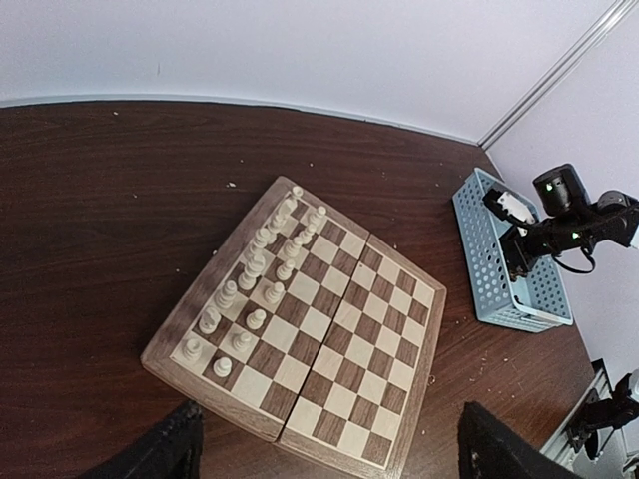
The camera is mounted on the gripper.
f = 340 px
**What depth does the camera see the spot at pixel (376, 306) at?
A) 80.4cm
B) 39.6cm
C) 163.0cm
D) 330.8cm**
B

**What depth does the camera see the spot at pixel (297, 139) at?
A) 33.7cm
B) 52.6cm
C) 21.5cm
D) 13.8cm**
B

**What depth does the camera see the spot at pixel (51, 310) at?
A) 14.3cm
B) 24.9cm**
B

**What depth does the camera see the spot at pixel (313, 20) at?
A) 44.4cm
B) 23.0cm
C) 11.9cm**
A

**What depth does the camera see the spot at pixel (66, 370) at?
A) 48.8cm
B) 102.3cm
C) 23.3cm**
C

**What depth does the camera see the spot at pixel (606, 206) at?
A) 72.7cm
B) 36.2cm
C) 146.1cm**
B

